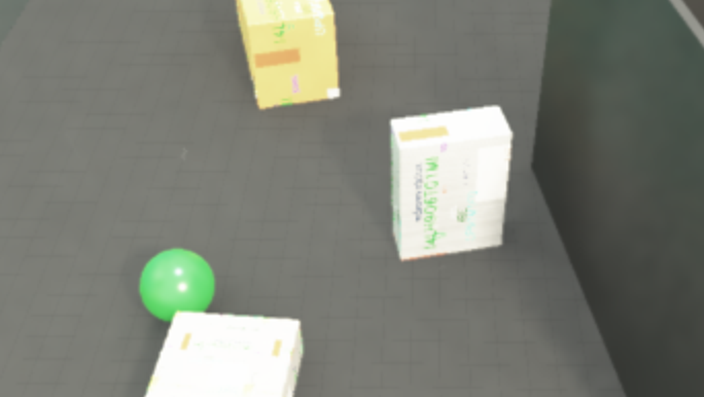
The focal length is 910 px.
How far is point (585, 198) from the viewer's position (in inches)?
20.92

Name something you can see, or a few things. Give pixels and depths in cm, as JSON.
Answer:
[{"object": "ball", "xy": [176, 284], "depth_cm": 52.6}, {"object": "box", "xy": [285, 21], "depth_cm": 66.4}]

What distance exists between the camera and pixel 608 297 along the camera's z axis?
0.510m

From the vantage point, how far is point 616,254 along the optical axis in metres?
0.489

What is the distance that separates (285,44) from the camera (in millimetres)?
677

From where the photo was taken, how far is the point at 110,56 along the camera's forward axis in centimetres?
77.3

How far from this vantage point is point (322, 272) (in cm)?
57.9
